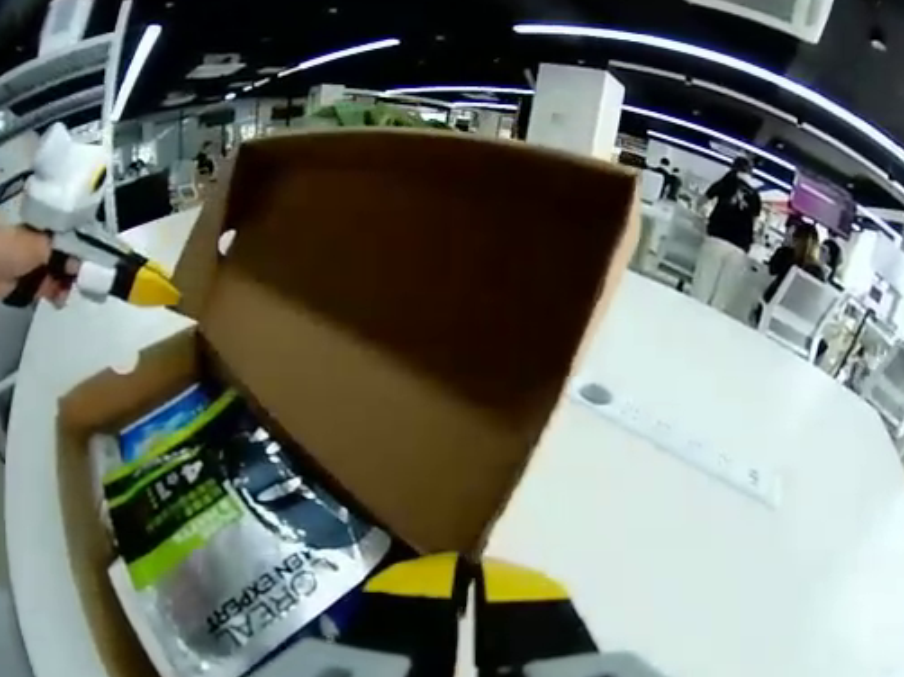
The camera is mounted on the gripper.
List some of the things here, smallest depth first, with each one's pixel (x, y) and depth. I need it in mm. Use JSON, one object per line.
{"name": "blue packet", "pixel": [186, 418], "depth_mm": 254}
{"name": "white power strip", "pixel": [759, 483], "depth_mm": 311}
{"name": "white office chair", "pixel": [679, 249], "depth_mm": 2487}
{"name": "white office chair", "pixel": [182, 179], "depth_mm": 3491}

